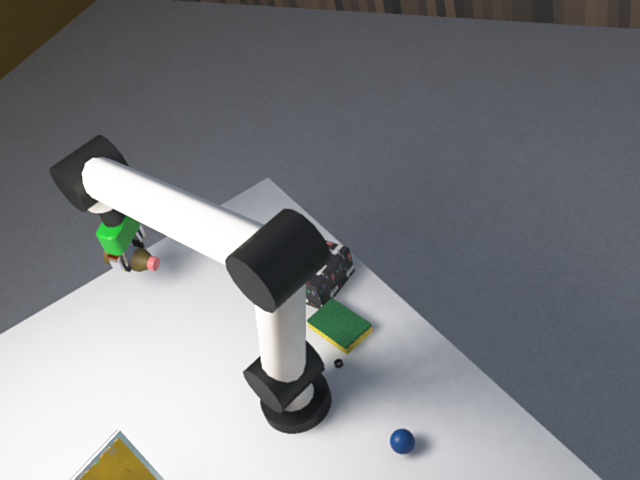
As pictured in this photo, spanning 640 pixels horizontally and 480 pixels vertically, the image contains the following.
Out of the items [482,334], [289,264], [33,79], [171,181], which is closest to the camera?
[289,264]

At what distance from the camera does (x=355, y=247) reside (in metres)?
2.806

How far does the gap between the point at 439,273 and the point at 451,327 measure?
0.771 feet

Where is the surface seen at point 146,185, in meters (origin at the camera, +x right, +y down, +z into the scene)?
(-0.278, -0.087, 1.266)

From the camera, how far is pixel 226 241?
109.5 centimetres

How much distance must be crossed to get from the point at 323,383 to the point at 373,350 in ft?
0.427

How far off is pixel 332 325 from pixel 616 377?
1068 millimetres

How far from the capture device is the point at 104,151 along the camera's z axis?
140.8 cm

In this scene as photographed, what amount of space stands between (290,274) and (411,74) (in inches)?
103.62

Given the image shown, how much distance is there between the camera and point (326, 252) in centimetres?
106.2

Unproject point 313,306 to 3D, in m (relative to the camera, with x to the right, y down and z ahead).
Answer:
(-0.013, 0.136, 1.617)

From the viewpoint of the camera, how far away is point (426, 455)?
1327 millimetres

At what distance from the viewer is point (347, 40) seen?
12.580 feet

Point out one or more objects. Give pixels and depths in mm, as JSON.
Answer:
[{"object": "ball", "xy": [402, 441], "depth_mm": 1311}]

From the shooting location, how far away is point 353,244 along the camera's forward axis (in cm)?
281.9

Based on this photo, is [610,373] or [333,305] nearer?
[333,305]

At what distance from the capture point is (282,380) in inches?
52.30

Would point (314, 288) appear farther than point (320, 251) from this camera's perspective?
Yes
